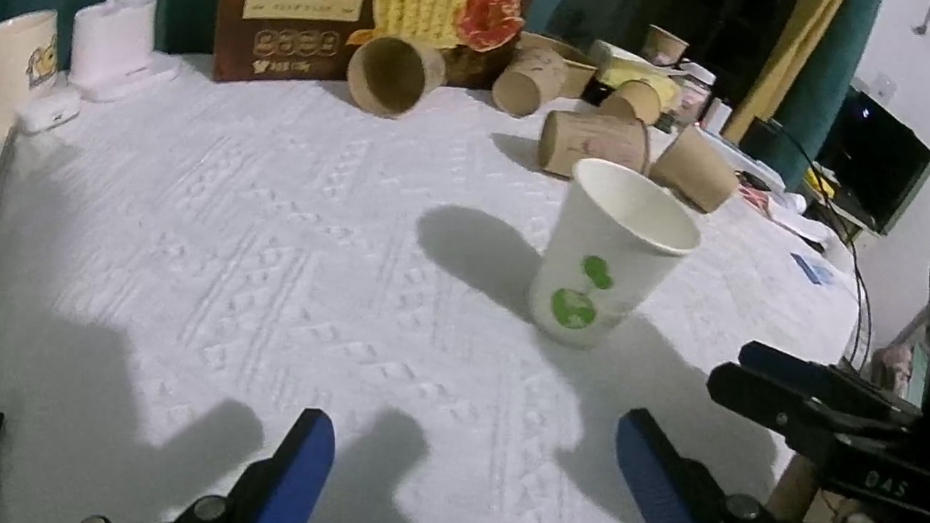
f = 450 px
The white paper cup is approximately 5.7cm in width.
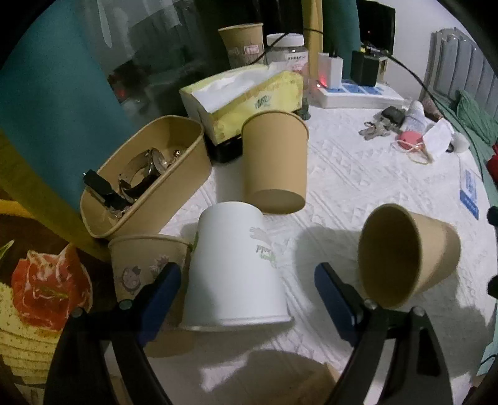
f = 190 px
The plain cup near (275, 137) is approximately 5.5cm in width.
